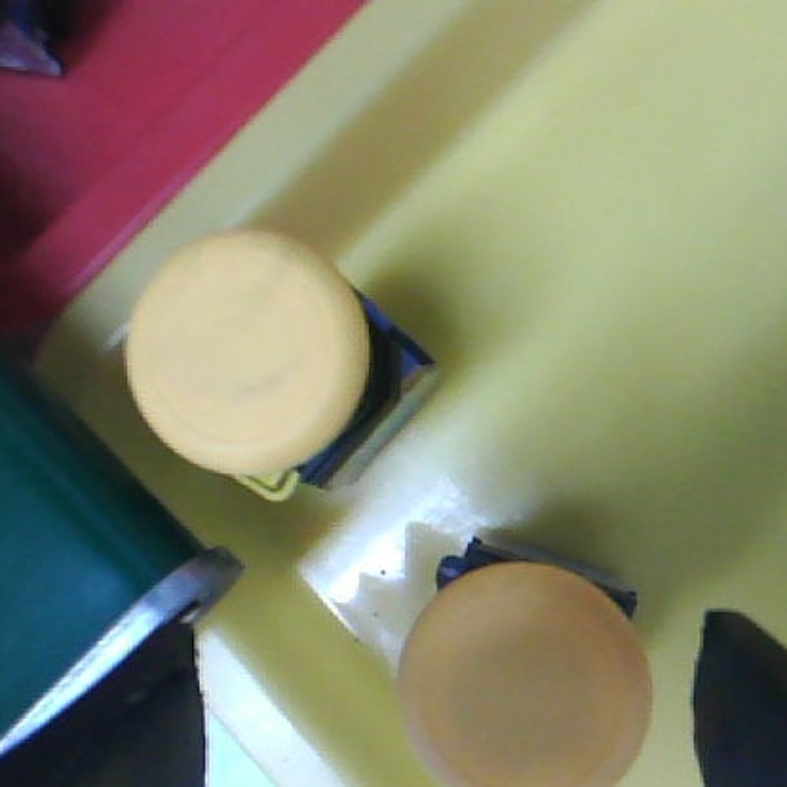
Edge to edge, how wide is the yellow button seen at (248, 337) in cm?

3.7

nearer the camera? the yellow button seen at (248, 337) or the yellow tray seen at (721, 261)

yellow button

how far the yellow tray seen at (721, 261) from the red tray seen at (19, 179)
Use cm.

16.9

